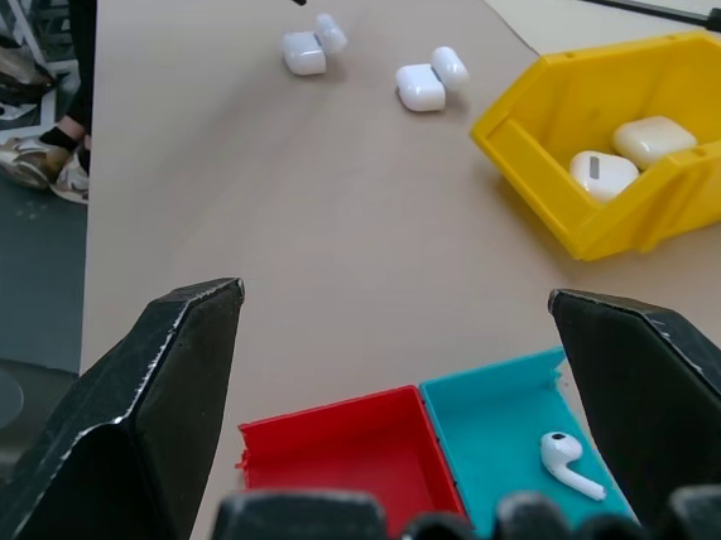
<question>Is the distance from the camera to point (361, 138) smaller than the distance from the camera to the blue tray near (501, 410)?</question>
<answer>No.</answer>
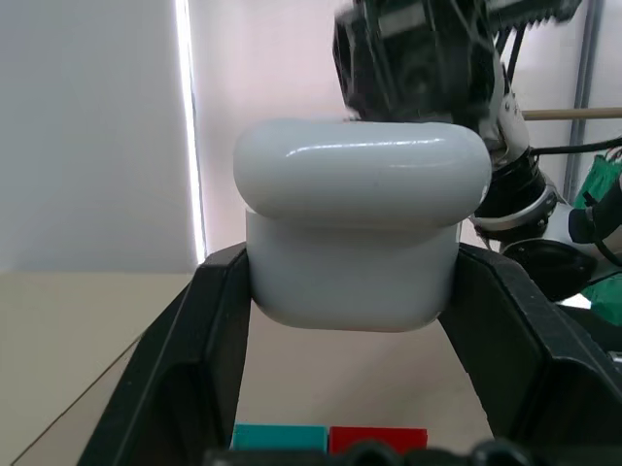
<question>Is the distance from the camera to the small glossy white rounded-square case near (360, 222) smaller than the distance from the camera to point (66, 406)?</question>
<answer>Yes.</answer>
